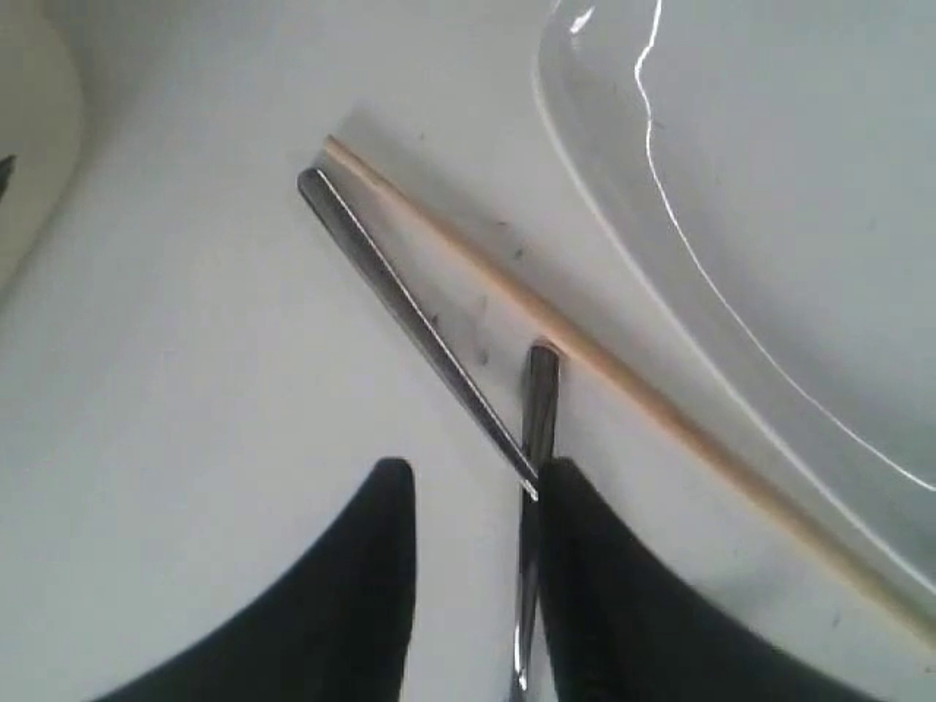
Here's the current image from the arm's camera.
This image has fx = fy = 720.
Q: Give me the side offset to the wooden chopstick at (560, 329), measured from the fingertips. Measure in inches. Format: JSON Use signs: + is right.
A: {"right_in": 1.1}
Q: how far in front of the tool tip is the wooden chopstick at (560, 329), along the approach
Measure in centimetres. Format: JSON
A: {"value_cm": 10.4}
